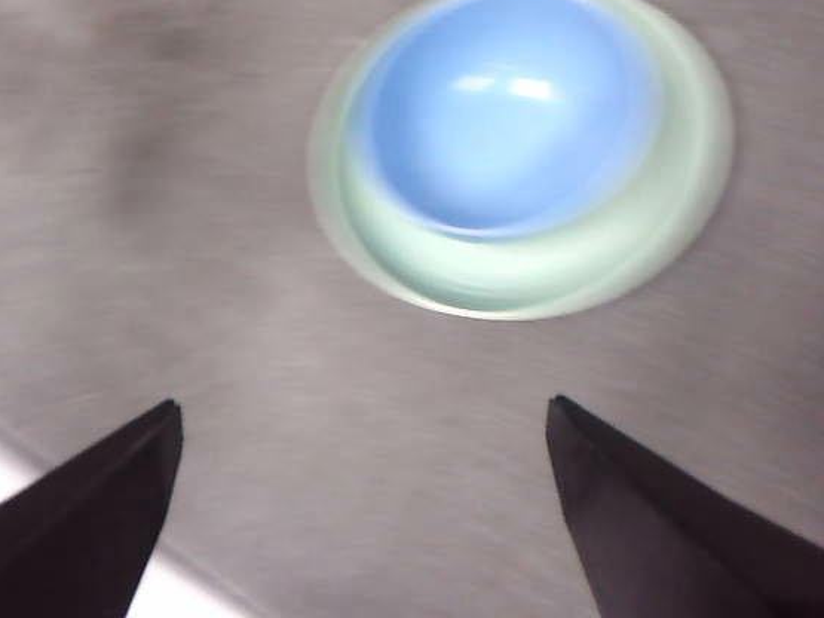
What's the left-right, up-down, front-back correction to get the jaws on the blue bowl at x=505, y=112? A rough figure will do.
right 8 centimetres, up 1 centimetre, forward 28 centimetres

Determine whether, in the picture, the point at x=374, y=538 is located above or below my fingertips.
below

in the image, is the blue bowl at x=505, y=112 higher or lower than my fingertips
higher

